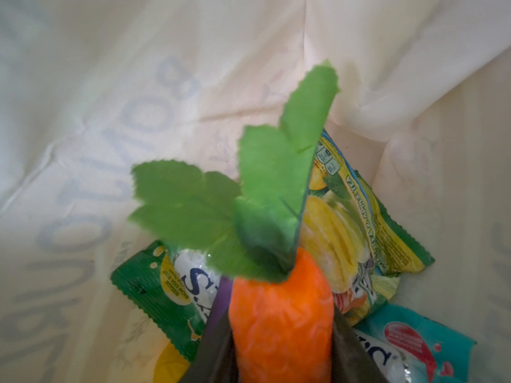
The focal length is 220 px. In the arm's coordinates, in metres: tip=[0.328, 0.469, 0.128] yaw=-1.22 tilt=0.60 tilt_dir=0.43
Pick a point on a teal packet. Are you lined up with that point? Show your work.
Teal packet: at (430, 351)
Going straight down, the gripper lands at: (278, 311)
Error right in the picture ~ 0.073 m
Error up in the picture ~ -0.022 m
Picture right, in the arm's axes = (cos(yaw), sin(yaw)) = (cos(-1.22), sin(-1.22)) = (0.344, -0.939)
Picture up, in the arm's axes = (-sin(yaw), cos(yaw)) = (0.939, 0.344)
Move = error right * picture right + error up * picture up = 0.073 * (0.344, -0.939) + (-0.022) * (0.939, 0.344) = (0.004, -0.076) m
New position = tip + move = (0.328, 0.469) + (0.004, -0.076) = (0.332, 0.393) m
Distance to move = sqrt(0.004**2 + (-0.076)**2) = 0.076 m
Lined up (within 0.02 m)? 0.076 >= 0.02, so no
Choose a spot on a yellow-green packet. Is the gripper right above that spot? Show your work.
Yellow-green packet: at (347, 232)
Going straight down, the gripper lands at: (278, 311)
Error right in the picture ~ 0.041 m
Error up in the picture ~ 0.030 m
Picture right, in the arm's axes = (cos(yaw), sin(yaw)) = (cos(-1.22), sin(-1.22)) = (0.344, -0.939)
Picture up, in the arm's axes = (-sin(yaw), cos(yaw)) = (0.939, 0.344)
Move = error right * picture right + error up * picture up = 0.041 * (0.344, -0.939) + 0.030 * (0.939, 0.344) = (0.042, -0.028) m
New position = tip + move = (0.328, 0.469) + (0.042, -0.028) = (0.370, 0.441) m
Distance to move = sqrt(0.042**2 + (-0.028)**2) = 0.050 m
Lined up (within 0.02 m)? 0.050 >= 0.02, so no
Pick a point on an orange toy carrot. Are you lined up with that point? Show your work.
Orange toy carrot: at (281, 298)
Going straight down, the gripper lands at: (278, 311)
Error right in the picture ~ 0.002 m
Error up in the picture ~ 0.015 m
Picture right, in the arm's axes = (cos(yaw), sin(yaw)) = (cos(-1.22), sin(-1.22)) = (0.344, -0.939)
Picture up, in the arm's axes = (-sin(yaw), cos(yaw)) = (0.939, 0.344)
Move = error right * picture right + error up * picture up = 0.002 * (0.344, -0.939) + 0.015 * (0.939, 0.344) = (0.015, 0.003) m
New position = tip + move = (0.328, 0.469) + (0.015, 0.003) = (0.343, 0.472) m
Distance to move = sqrt(0.015**2 + 0.003**2) = 0.015 m
Lined up (within 0.02 m)? 0.015 < 0.02, so yes
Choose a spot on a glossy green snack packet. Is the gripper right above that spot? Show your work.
Glossy green snack packet: at (151, 288)
Going straight down, the gripper lands at: (278, 311)
Error right in the picture ~ -0.076 m
Error up in the picture ~ 0.000 m
Picture right, in the arm's axes = (cos(yaw), sin(yaw)) = (cos(-1.22), sin(-1.22)) = (0.344, -0.939)
Picture up, in the arm's axes = (-sin(yaw), cos(yaw)) = (0.939, 0.344)
Move = error right * picture right + error up * picture up = -0.076 * (0.344, -0.939) + 0.000 * (0.939, 0.344) = (-0.026, 0.071) m
New position = tip + move = (0.328, 0.469) + (-0.026, 0.071) = (0.302, 0.540) m
Distance to move = sqrt((-0.026)**2 + 0.071**2) = 0.076 m
Lined up (within 0.02 m)? 0.076 >= 0.02, so no
